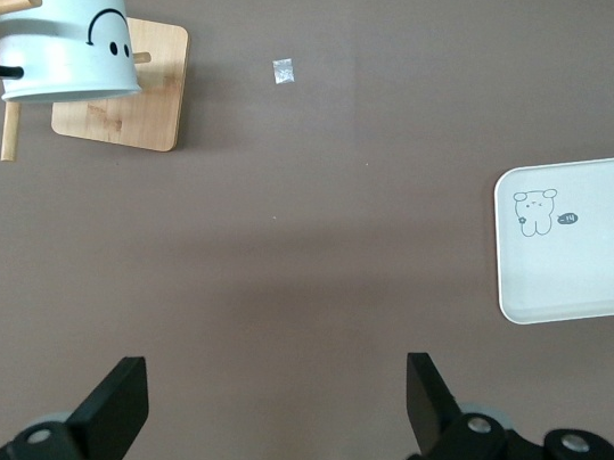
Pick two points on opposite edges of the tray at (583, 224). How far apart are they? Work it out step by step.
Real size ~ 21.4 cm
Opposite edges: (577, 163), (592, 316)
Apparent size = sqrt((592 - 577)**2 + (316 - 163)**2) = 154 px
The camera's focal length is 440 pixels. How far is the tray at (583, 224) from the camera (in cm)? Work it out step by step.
Depth = focal length * real size / apparent size = 440 * 21.4 / 154 = 61.1 cm
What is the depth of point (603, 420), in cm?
62.9
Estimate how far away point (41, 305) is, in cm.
60.3
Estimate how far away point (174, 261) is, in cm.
59.7
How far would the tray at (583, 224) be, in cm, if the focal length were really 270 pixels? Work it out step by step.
Depth = focal length * real size / apparent size = 270 * 21.4 / 154 = 37.5 cm
